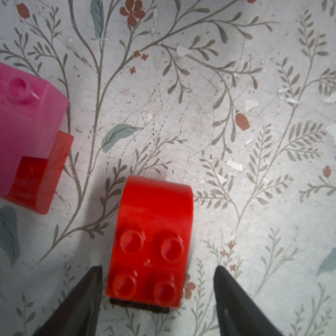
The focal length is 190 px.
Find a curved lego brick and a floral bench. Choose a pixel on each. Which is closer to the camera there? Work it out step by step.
Curved lego brick: at (150, 242), depth ≈ 8.0 cm
Floral bench: at (295, 146), depth ≈ 11.8 cm
Comparison: 8.0 < 11.8
Answer: curved lego brick
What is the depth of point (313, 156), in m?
0.118
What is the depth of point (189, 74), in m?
0.118
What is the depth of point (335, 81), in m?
0.119
